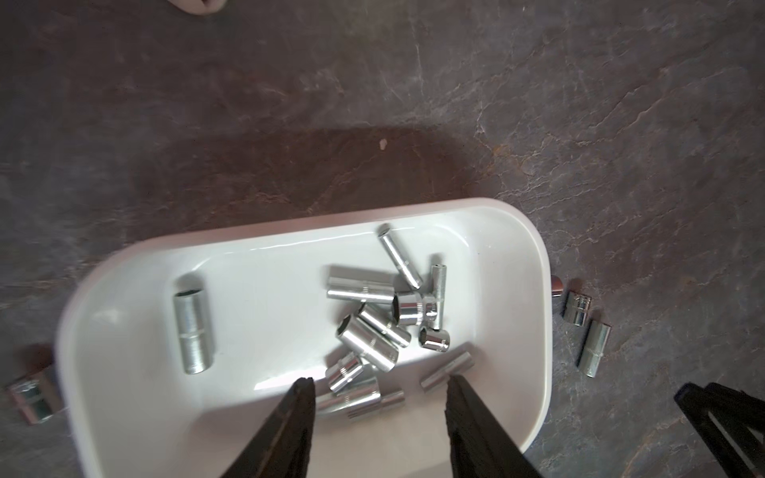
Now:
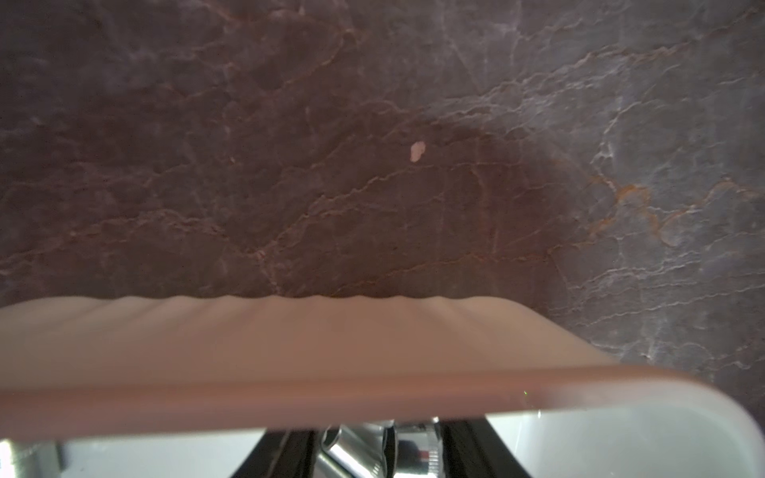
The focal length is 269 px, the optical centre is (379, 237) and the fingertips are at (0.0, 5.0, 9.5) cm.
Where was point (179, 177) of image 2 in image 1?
[265, 175]
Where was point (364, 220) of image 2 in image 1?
[361, 184]
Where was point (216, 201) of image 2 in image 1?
[284, 185]
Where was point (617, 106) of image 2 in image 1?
[480, 106]
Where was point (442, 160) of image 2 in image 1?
[396, 146]
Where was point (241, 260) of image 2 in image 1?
[300, 215]
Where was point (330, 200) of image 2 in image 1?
[342, 176]
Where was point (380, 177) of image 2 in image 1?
[366, 160]
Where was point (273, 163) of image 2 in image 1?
[312, 160]
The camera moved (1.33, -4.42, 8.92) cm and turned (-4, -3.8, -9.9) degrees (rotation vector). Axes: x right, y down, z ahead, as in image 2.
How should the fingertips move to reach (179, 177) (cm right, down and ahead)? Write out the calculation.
Same point in image 1: (265, 175)
Lens distortion: small
With the camera's turn undone = (265, 175) rotated by (4, 3.8, 9.9) degrees = (297, 139)
Shift in x = 297 - 179 = 118 px
Pixels from centre = 297 - 379 = -82 px
Depth = (focal length × move right - pixels from centre × move ahead) / shift = (269 × 1.33 - (-82) × 8.92) / 118 = (357.77 - (-731.44)) / 118 = 1089.21 / 118 = 9.2 cm
Right of the camera ≈ -6.9 cm
Down from the camera ≈ -1.9 cm
From the fingertips = (right, down, depth) - fingertips = (-6.9, -1.9, 9.2) - (0.0, 5.0, 9.5) = (-6.9, -6.9, -0.3) cm
Between the fingers? no
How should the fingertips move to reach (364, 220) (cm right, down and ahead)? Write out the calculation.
Same point in image 1: (361, 184)
Lens distortion: small
With the camera's turn undone = (361, 184) rotated by (4, 3.8, 9.9) degrees = (390, 164)
Shift in y = 164 - 220 = -56 px
Pixels from centre = 164 - 237 = -73 px
Depth = (focal length × move down - pixels from centre × move ahead) / shift = (269 × (-4.42) - (-73) × 8.92) / (-56) = (-1188.98 - (-651.16)) / (-56) = -537.82 / (-56) = 9.6 cm
Right of the camera = (x - centre x) × depth / focal length = (364 - 379) × 9.6 / 269 = -0.5 cm
Down from the camera = (y - centre y) × depth / focal length = (220 - 237) × 9.6 / 269 = -0.6 cm
From the fingertips = (right, down, depth) - fingertips = (-0.5, -0.6, 9.6) - (0.0, 5.0, 9.5) = (-0.5, -5.6, 0.1) cm
Between the fingers? no
